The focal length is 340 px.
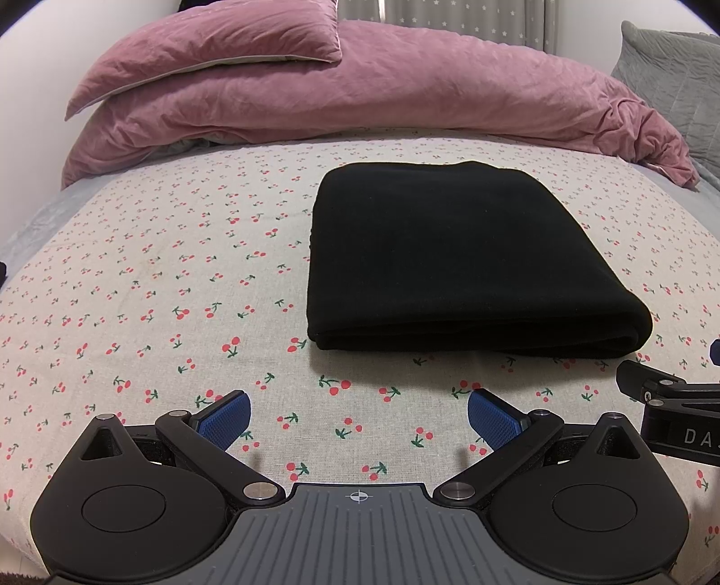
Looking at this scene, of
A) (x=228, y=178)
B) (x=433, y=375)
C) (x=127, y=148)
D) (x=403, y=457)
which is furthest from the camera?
(x=127, y=148)

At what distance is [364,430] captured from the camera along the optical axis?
16.5 cm

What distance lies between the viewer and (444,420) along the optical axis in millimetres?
168

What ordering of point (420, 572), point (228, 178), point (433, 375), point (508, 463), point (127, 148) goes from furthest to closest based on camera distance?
point (127, 148) → point (228, 178) → point (433, 375) → point (508, 463) → point (420, 572)

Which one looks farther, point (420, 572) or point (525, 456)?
point (525, 456)

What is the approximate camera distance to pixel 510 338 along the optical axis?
0.575 feet

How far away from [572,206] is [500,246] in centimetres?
26.2

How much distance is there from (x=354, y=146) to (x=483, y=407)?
0.516 meters

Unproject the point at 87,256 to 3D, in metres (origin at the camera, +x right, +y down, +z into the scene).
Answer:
(-0.339, -0.066, 0.310)

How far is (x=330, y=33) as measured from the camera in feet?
1.601

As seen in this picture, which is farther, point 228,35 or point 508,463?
point 228,35

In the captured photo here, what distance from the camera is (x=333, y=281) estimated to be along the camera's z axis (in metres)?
0.187

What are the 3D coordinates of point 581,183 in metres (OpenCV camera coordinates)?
(0.362, -0.207, 0.438)

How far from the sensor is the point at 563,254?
0.197 metres

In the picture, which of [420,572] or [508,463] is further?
[508,463]

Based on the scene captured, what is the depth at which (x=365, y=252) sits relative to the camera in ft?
0.638

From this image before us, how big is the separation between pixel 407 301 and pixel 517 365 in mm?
86

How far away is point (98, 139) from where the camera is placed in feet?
1.682

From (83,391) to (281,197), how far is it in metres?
0.297

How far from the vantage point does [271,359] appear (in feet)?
0.659

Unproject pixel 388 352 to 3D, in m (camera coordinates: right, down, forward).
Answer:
(0.017, 0.026, 0.202)

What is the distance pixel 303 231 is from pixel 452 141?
41.2cm

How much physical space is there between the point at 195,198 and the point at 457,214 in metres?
0.352
